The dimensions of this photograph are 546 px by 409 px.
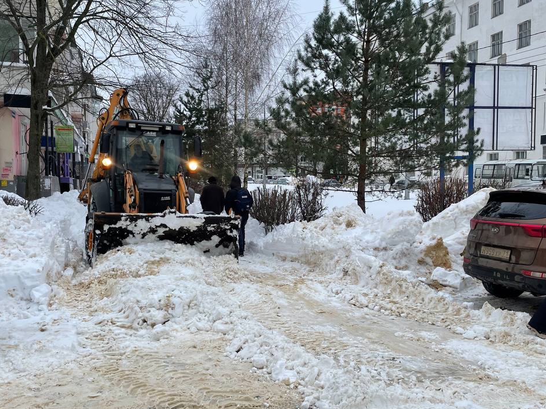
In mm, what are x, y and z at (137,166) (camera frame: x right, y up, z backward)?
(-2816, 785, -11286)

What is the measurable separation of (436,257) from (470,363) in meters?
4.87

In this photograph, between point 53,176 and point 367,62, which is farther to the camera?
point 53,176

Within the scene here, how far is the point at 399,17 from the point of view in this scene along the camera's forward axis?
13.6m

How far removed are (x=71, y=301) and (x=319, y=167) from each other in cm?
864

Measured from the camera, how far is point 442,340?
6.00 metres

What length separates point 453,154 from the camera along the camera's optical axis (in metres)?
14.0

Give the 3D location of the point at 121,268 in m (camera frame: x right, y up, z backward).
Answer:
(-2.36, -1.00, -8.41)

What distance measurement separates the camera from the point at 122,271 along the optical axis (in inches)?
327

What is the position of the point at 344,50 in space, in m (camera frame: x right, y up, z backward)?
(1.76, 3.80, -13.55)

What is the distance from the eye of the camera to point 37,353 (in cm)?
523

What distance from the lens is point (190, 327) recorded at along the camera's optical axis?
6163 mm

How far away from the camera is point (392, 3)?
1374cm

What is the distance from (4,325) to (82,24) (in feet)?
44.8

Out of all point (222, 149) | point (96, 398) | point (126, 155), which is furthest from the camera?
point (222, 149)

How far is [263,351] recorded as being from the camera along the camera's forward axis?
208 inches

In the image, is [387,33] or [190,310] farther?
[387,33]

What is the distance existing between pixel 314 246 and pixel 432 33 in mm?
6373

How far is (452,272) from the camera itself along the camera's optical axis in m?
9.27

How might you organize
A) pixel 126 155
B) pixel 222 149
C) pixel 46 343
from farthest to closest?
pixel 222 149, pixel 126 155, pixel 46 343

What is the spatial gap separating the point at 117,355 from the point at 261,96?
20802 mm

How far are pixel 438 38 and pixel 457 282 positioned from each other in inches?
288

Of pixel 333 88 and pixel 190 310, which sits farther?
pixel 333 88
